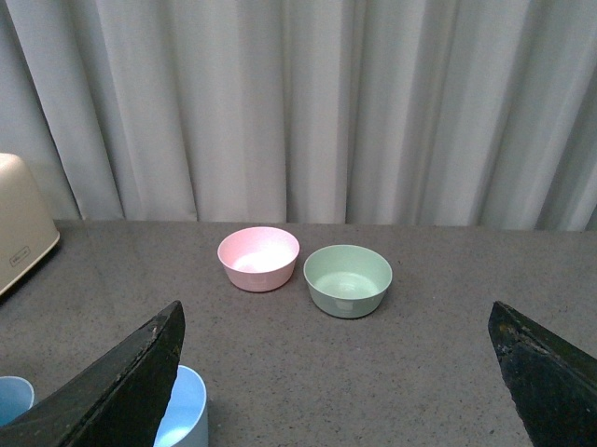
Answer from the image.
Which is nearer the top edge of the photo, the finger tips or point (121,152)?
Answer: point (121,152)
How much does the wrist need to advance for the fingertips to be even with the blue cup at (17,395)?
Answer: 12.2 cm
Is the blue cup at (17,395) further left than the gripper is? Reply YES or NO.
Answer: YES
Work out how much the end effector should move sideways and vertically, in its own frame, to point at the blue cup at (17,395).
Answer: 24.7 cm left / 21.0 cm down
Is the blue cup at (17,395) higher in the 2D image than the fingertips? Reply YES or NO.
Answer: NO
